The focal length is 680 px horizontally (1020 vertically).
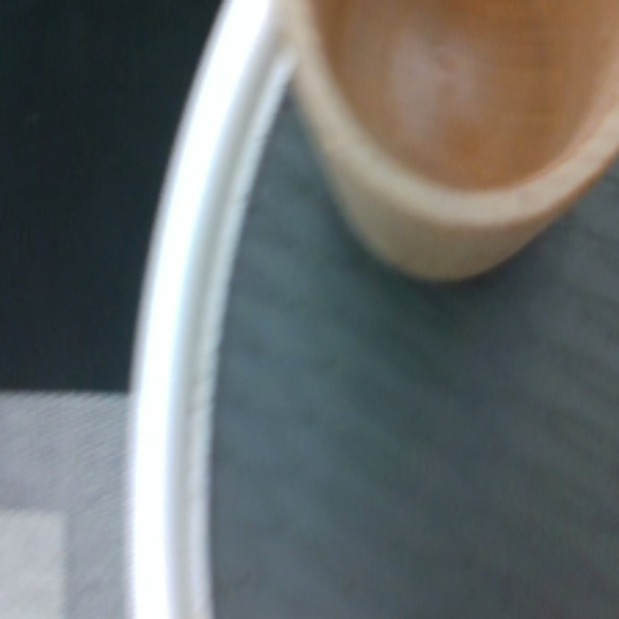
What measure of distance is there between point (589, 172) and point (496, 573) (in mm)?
88

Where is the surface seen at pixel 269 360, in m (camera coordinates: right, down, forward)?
(-0.013, 0.008, 0.172)

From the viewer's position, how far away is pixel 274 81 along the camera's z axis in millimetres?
169

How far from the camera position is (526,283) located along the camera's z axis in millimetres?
167

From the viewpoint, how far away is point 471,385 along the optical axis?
16.8cm

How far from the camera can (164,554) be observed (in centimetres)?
16.6

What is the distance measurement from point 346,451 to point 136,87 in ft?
0.811

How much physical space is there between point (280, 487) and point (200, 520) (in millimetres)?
21

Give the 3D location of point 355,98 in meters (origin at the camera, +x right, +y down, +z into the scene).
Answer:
(0.008, -0.031, 0.151)

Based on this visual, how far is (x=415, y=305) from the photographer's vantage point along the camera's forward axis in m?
0.170

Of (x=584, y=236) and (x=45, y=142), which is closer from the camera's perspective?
(x=584, y=236)

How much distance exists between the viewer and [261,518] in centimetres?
17.1

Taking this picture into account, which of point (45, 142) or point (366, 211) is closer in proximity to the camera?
point (366, 211)

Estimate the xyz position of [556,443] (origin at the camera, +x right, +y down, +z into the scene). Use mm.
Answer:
(57, 21, 165)

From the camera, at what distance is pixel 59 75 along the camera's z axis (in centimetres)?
37.5

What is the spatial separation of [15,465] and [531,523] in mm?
296

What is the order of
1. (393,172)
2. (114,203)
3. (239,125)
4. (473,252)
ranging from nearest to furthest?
(393,172)
(473,252)
(239,125)
(114,203)

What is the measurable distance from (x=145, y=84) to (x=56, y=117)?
0.167ft

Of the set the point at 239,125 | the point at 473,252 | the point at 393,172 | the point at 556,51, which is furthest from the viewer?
the point at 239,125

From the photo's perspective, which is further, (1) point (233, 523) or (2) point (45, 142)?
(2) point (45, 142)

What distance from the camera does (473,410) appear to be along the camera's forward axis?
0.549 feet

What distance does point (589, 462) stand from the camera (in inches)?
6.46

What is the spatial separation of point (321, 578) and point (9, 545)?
0.259 meters
